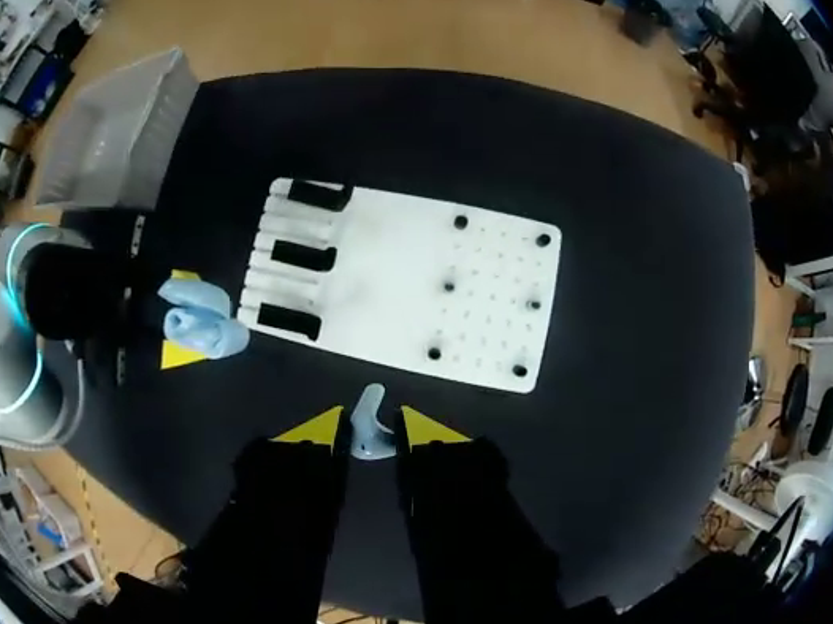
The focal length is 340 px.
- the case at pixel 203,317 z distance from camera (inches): 6.6
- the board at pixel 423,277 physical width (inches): 6.2
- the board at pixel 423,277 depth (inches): 11.8
